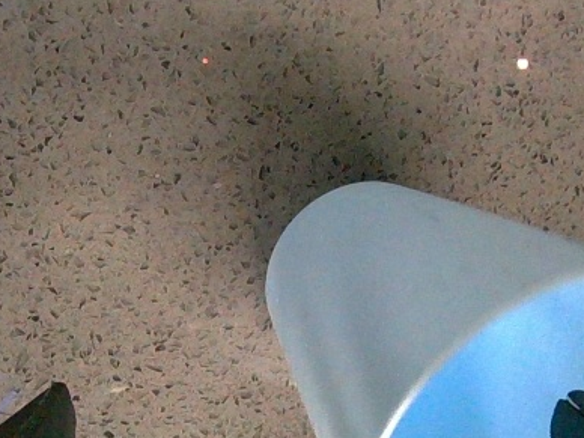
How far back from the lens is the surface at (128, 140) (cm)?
17.0 centimetres
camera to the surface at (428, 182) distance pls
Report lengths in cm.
19.7 centimetres
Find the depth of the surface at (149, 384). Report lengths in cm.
17.3 centimetres
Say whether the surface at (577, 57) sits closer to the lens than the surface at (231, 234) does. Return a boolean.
False
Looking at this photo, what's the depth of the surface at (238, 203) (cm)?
18.0 centimetres
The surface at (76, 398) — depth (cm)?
16.6 centimetres
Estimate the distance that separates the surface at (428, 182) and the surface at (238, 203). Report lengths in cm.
6.2 centimetres
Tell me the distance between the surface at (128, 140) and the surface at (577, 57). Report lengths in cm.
15.1 centimetres
